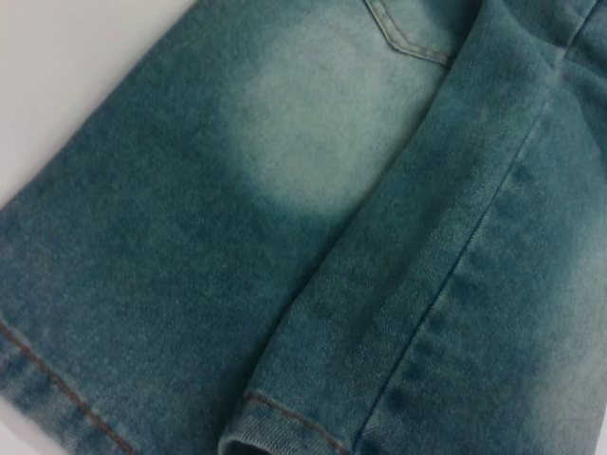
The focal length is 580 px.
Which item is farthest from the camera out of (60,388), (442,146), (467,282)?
(442,146)

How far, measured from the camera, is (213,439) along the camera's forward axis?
198 mm

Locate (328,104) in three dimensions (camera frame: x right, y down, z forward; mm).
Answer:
(14, -58, 269)

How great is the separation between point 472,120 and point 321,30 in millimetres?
85

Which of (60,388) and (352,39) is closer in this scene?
(60,388)

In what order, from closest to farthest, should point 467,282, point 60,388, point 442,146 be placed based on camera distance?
1. point 60,388
2. point 467,282
3. point 442,146

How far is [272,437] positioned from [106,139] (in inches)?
5.04

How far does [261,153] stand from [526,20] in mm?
166

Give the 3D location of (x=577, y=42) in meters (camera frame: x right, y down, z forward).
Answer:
(0.142, -0.096, 0.297)

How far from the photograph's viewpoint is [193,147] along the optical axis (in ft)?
0.781

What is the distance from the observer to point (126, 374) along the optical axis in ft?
0.648

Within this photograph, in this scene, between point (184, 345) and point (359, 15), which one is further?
point (359, 15)

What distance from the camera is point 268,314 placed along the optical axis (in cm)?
22.2

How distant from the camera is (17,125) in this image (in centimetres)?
22.1

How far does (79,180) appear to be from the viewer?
0.217 metres

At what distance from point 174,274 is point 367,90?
0.132 meters

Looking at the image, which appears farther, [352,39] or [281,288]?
[352,39]

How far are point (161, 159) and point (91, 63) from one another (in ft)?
0.171

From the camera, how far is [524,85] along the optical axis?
0.276m

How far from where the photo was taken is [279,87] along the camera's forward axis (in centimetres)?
26.3

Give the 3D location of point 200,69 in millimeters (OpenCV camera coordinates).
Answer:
(-42, -70, 253)

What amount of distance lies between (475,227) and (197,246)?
4.41 inches

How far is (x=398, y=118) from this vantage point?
277 millimetres
